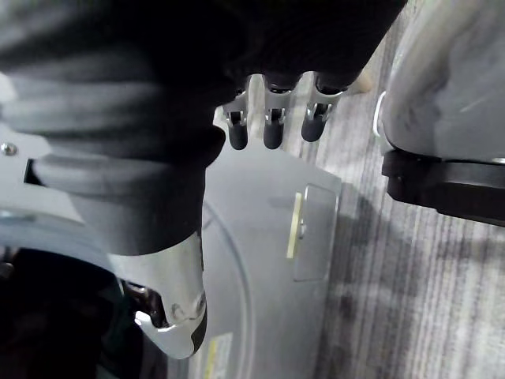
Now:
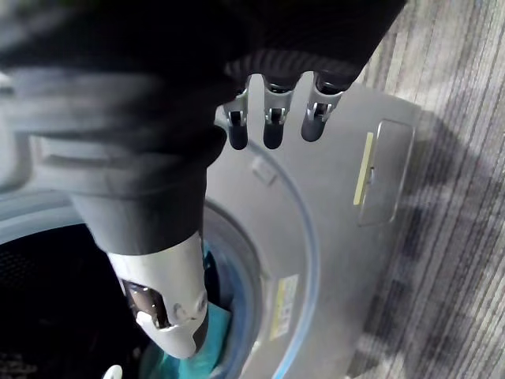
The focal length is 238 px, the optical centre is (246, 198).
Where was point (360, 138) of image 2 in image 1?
[289, 196]
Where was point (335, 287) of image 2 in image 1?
[273, 351]
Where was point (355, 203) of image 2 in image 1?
[289, 256]
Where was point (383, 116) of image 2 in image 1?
[309, 181]
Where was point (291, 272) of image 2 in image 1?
[224, 330]
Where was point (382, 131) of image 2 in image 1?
[309, 194]
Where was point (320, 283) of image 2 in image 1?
[256, 346]
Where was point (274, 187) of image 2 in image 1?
[207, 232]
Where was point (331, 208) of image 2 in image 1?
[266, 261]
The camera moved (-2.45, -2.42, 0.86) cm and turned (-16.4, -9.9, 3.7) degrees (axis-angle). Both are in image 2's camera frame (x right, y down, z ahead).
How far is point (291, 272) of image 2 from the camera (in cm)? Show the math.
Same point in image 1: (224, 330)
Lens distortion: small
Without the rotation = (224, 330) rotated by (16.4, 9.9, -3.7) degrees = (271, 251)
Parallax in y = 251 - 272 = -21 px
Pixels from centre = 251 - 198 = 53 px
Depth = (focal length * move down - pixels from centre * move ahead) / parallax = (238 * (-2.42) - 53 * 0.86) / (-21) = (-575.96 - 45.58) / (-21) = -621.54 / (-21) = 29.6 cm
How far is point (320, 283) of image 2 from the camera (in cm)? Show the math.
Same point in image 1: (256, 346)
Lens distortion: small
Without the rotation = (256, 346) rotated by (16.4, 9.9, -3.7) degrees = (301, 264)
Parallax in x = 301 - 320 = -19 px
Pixels from centre = 301 - 246 = 55 px
Depth = (focal length * move right - pixels from centre * move ahead) / parallax = (238 * (-2.45) - 55 * 0.86) / (-19) = (-583.1 - 47.3) / (-19) = -630.4 / (-19) = 33.2 cm
